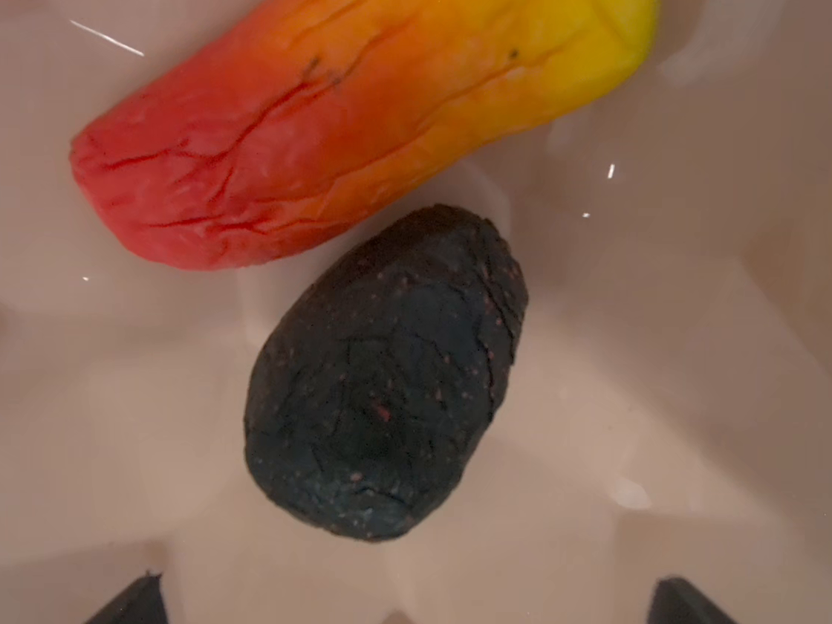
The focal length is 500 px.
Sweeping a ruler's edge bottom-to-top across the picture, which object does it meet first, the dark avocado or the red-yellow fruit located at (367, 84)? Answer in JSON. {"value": "the dark avocado"}
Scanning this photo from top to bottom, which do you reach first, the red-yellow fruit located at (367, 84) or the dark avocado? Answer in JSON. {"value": "the red-yellow fruit"}
